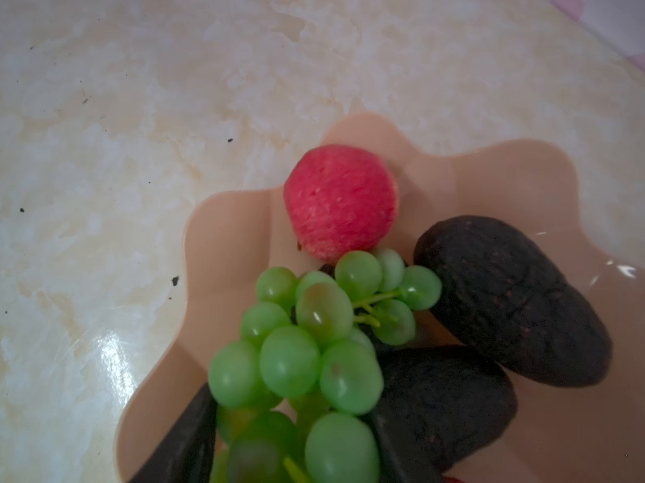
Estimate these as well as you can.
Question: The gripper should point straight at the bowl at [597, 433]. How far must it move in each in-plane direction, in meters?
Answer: Right by 0.151m / down by 0.048m

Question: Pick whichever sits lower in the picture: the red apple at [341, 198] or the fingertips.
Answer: The fingertips

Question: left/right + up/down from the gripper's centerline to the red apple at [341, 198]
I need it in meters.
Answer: Right by 0.026m / up by 0.050m

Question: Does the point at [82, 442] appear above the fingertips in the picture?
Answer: No

